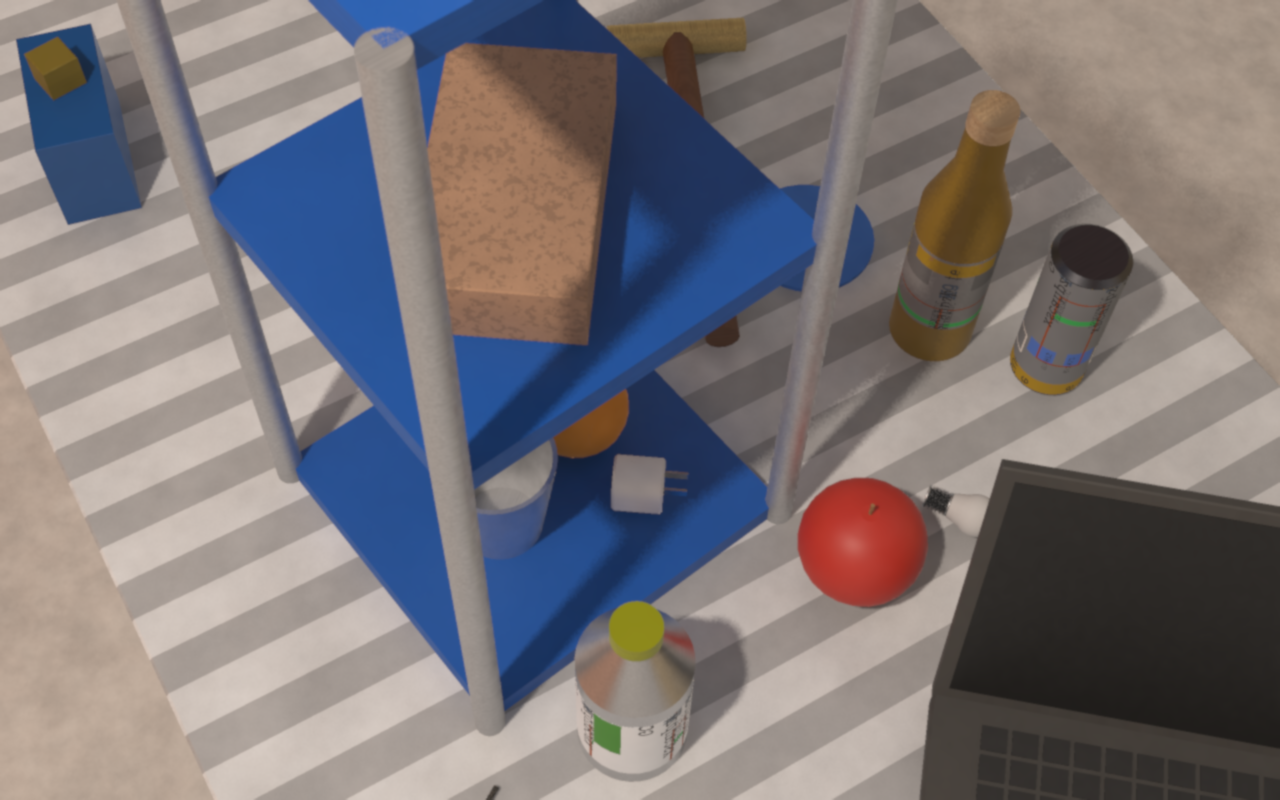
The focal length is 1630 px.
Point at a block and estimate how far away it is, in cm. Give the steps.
Location: (55, 68)
Endpoints: (42, 44), (68, 92)
Size in pixels = √((68 − 42)² + (92 − 44)²) = 55 px
True size ≈ 3.7 cm
Distance from the camera = focal length × true size ÷ size in pixels = 1630 × 3.7 ÷ 55 = 109.7 cm
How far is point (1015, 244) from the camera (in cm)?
122.2
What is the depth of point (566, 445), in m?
1.059
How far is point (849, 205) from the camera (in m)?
0.809
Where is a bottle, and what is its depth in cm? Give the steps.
Location: (633, 691)
Endpoints: (576, 691), (691, 691)
Size in pixels = 691 − 576 = 115 px
True size ≈ 6.4 cm
Distance from the camera = focal length × true size ÷ size in pixels = 1630 × 6.4 ÷ 115 = 90.7 cm
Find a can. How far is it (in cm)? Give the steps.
Location: (1070, 308)
Endpoints: (1033, 293), (1106, 325)
Size in pixels = √((1106 − 1033)² + (325 − 293)²) = 80 px
True size ≈ 5.2 cm
Distance from the camera = focal length × true size ÷ size in pixels = 1630 × 5.2 ÷ 80 = 106.0 cm
